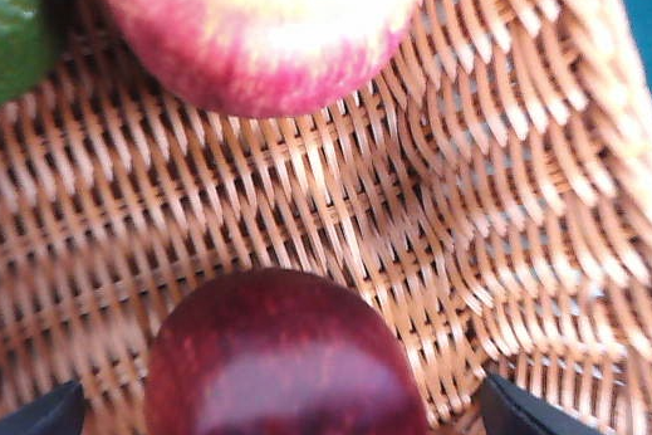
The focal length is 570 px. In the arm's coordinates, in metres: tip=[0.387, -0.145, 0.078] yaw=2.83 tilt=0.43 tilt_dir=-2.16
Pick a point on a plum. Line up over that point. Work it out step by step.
Plum: pixel (288, 412)
Where the gripper would land: (289, 393)
Offset right in the picture ≈ -0.002 m
Offset up in the picture ≈ -0.001 m
Picture right, in the arm's axes = (cos(yaw), sin(yaw)) = (cos(2.83), sin(2.83)) = (-0.952, 0.307)
Picture up, in the arm's axes = (-sin(yaw), cos(yaw)) = (-0.307, -0.952)
Move = offset right * picture right + offset up * picture up = -0.002 * (-0.952, 0.307) + (-0.001) * (-0.307, -0.952) = (0.002, 0.000) m
New position = tip + move = (0.387, -0.145) + (0.002, 0.000) = (0.389, -0.145) m
Length of the move = sqrt(0.002^2 + 0.000^2) = 0.002 m
Lined up before moving (within 0.02 m)? 0.002 < 0.02, so yes
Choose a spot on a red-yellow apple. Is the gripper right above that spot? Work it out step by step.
Red-yellow apple: pixel (261, 23)
Where the gripper would land: (289, 393)
Offset right in the picture ≈ -0.008 m
Offset up in the picture ≈ 0.069 m
Picture right, in the arm's axes = (cos(yaw), sin(yaw)) = (cos(2.83), sin(2.83)) = (-0.952, 0.307)
Picture up, in the arm's axes = (-sin(yaw), cos(yaw)) = (-0.307, -0.952)
Move = offset right * picture right + offset up * picture up = -0.008 * (-0.952, 0.307) + 0.069 * (-0.307, -0.952) = (-0.014, -0.068) m
New position = tip + move = (0.387, -0.145) + (-0.014, -0.068) = (0.373, -0.213) m
Length of the move = sqrt((-0.014)^2 + (-0.068)^2) = 0.069 m
Lined up (within 0.02 m)? 0.069 >= 0.02, so no
